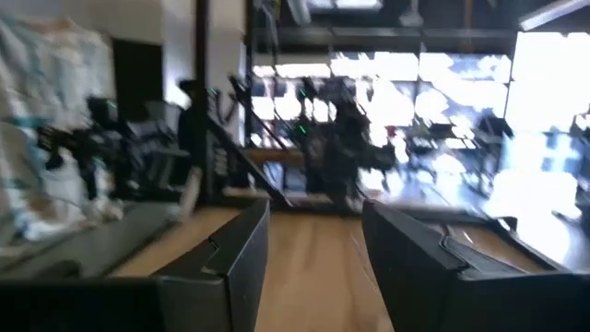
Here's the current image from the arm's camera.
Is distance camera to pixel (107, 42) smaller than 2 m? no
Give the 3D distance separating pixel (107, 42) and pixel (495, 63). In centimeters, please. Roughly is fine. Estimated: 442 cm.
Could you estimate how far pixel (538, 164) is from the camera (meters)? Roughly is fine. 3.72 m or so.
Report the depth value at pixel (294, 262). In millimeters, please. Looks like 536 mm.
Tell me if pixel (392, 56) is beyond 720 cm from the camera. no
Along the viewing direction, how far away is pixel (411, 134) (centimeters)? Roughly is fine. The depth is 406 cm.
